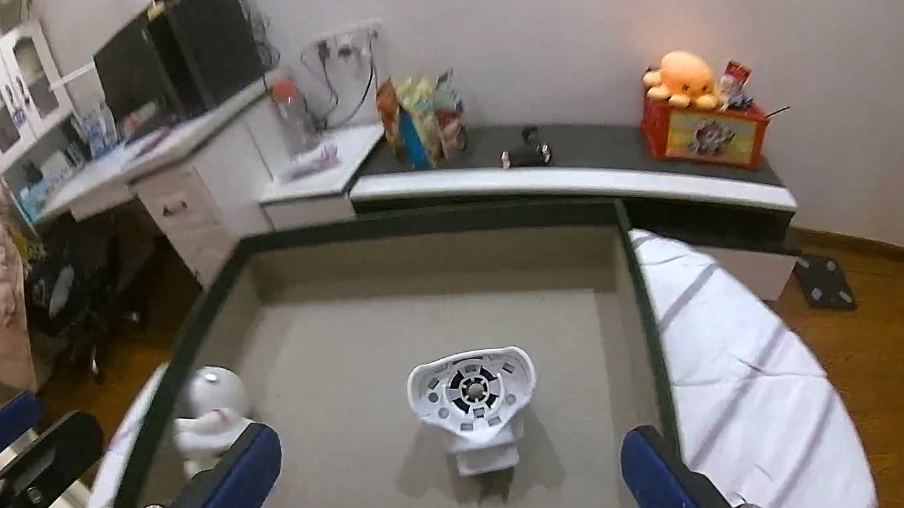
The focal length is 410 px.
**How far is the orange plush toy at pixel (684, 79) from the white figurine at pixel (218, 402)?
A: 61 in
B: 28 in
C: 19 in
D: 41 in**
D

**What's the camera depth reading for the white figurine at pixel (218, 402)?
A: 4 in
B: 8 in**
B

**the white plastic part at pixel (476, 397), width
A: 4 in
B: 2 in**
B

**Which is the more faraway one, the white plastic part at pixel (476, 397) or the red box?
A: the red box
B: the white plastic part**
A

